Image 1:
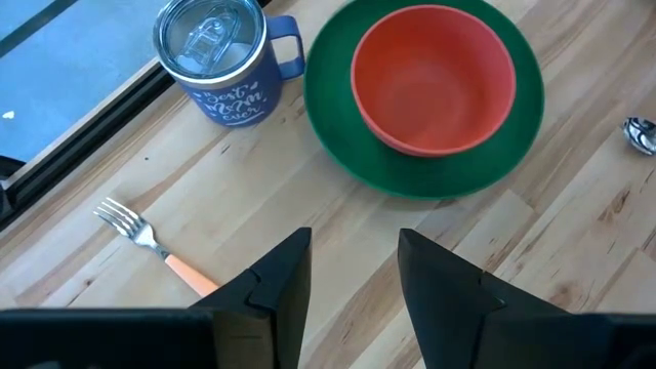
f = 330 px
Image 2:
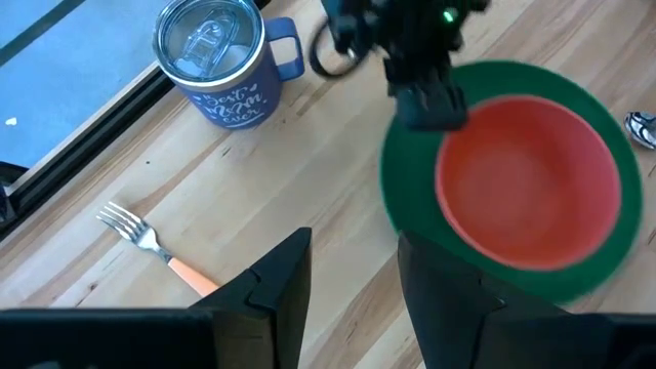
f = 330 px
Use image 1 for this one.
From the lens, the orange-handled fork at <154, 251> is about 0.36 m away.
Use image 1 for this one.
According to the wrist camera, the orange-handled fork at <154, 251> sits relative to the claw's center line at 0.13 m down.
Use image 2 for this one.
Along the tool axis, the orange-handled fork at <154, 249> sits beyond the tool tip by 0.22 m.
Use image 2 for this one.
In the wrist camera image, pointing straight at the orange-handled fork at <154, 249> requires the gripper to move down.
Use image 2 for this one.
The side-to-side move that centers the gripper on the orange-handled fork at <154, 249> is 0.20 m to the left.
